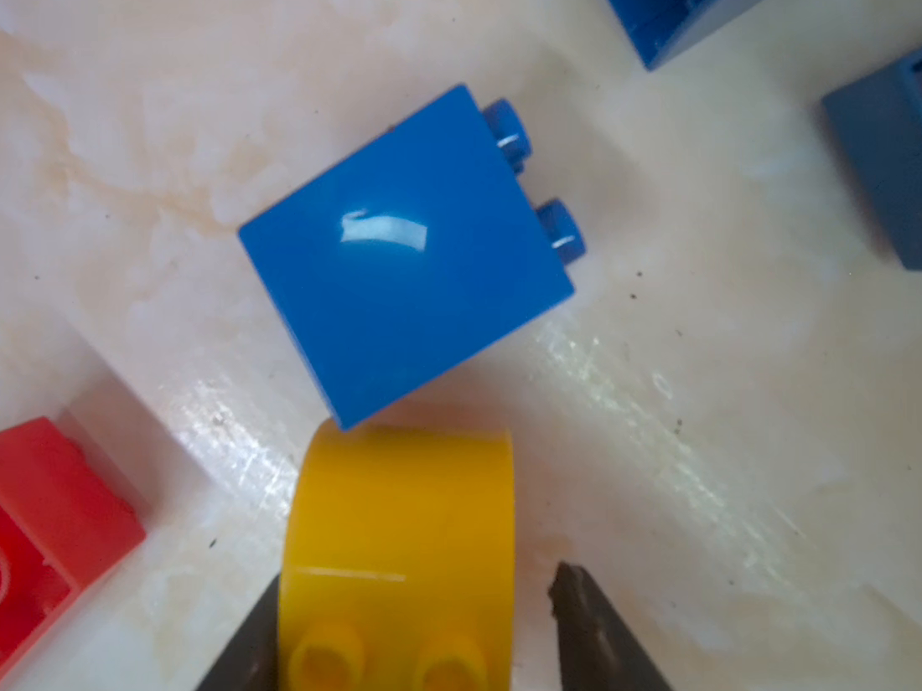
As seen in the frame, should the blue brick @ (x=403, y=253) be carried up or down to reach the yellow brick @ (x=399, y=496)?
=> down
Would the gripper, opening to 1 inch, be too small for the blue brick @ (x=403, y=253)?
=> Yep
